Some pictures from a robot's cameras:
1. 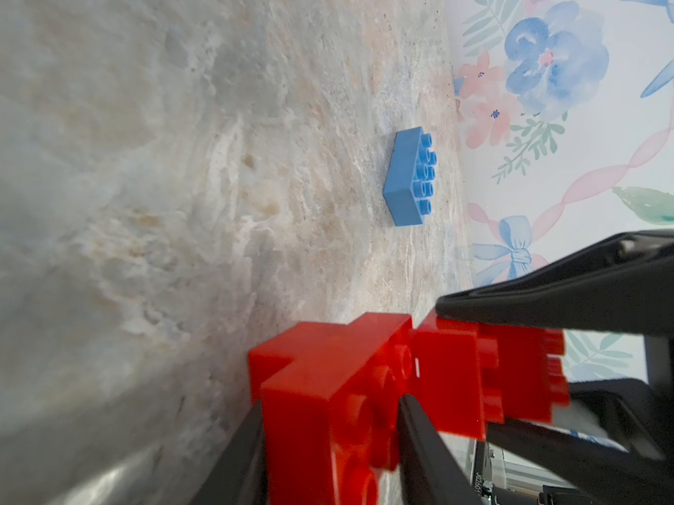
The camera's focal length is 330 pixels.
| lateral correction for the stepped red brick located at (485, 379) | right |
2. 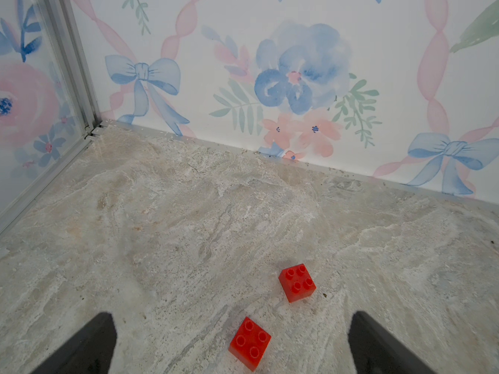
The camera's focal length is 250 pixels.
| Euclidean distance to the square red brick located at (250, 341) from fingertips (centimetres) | 19 |
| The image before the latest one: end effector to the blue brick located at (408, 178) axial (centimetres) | 14 |
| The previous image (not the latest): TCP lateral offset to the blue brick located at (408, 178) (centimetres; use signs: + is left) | -5 |
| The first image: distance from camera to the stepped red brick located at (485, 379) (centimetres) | 11 |
